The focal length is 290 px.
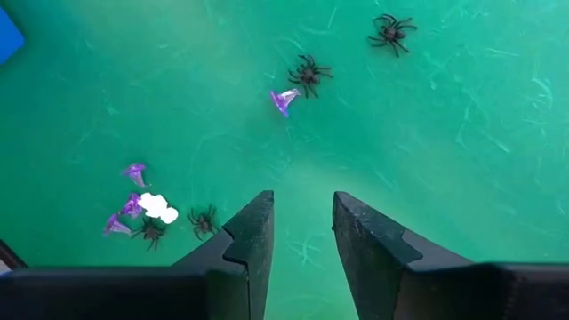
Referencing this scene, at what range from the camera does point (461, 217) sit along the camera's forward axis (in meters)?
0.234

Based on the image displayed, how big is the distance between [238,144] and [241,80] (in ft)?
0.172

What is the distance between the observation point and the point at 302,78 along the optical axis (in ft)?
0.746

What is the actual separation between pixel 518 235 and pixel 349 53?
200mm

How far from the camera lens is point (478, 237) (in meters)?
0.235

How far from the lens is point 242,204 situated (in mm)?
253

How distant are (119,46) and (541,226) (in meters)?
0.374

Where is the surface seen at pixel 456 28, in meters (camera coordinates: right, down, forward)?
(0.128, -0.097, 0.211)

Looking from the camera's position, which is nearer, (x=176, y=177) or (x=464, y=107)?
(x=464, y=107)

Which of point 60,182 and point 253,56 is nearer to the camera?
point 253,56

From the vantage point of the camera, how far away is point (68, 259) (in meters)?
0.284

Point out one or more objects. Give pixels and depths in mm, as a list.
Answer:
- black spider (309, 73): 227 mm

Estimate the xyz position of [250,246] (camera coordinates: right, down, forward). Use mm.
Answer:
(-7, 20, 65)

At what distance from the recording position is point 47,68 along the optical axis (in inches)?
9.89

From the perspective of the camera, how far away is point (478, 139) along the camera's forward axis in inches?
8.75

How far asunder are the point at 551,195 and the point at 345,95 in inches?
7.03

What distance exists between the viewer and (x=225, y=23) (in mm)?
228

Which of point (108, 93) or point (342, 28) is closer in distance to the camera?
point (342, 28)
